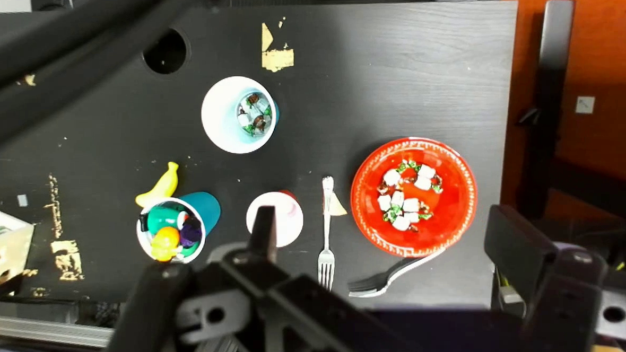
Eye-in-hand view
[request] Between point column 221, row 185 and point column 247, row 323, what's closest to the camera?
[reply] Point column 247, row 323, it seems.
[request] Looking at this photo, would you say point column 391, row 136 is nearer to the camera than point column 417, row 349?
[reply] no
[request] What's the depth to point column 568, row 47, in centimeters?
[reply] Looks like 124.5 cm.
